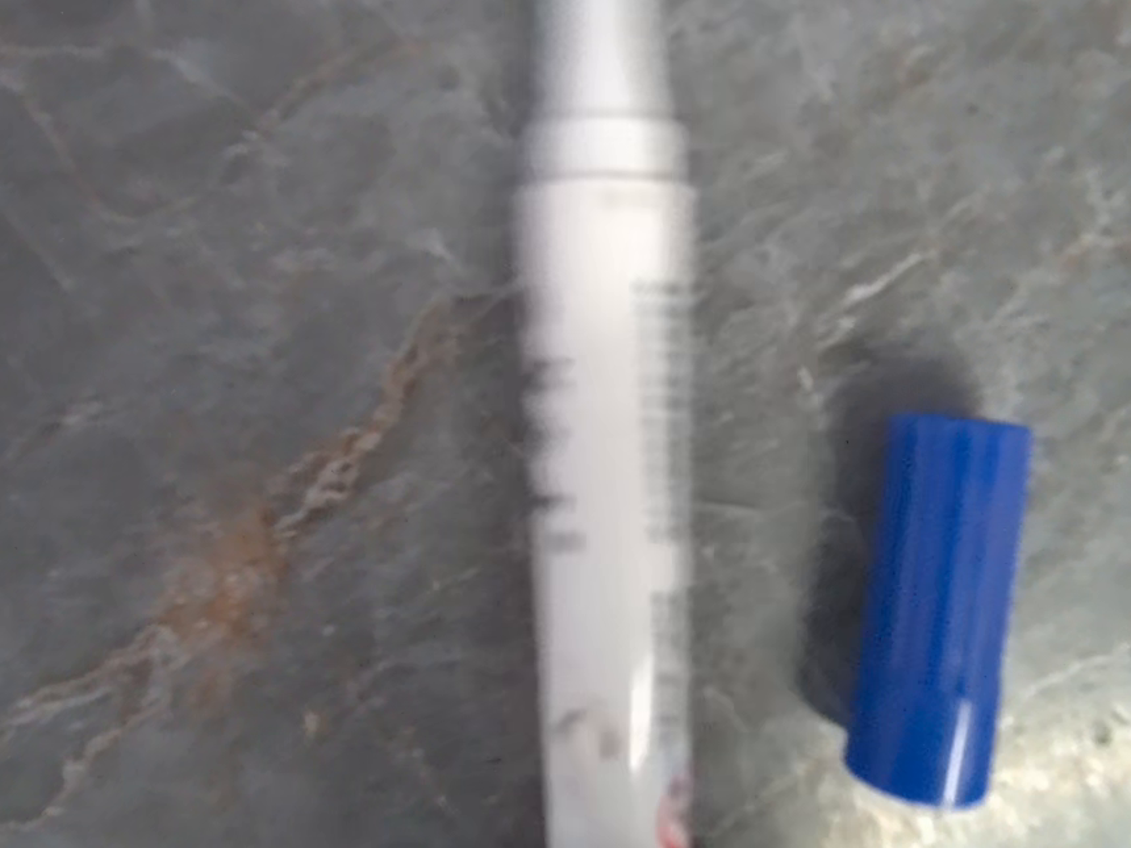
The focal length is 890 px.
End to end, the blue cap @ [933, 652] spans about 3 cm.
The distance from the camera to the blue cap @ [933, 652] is 8 cm.
